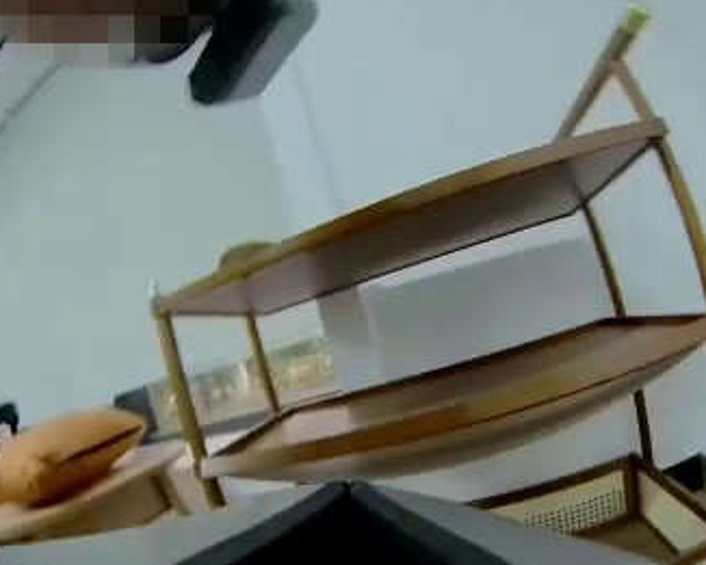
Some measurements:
In the real scene, pixel (61, 202) and pixel (247, 438) are separated by 143 cm, point to point.
The camera is separated from pixel (475, 371) by 51 cm.
Pixel (61, 202) sits 115 cm from the camera.
The direct distance between pixel (579, 520) and pixel (189, 263) works out to 119 cm.
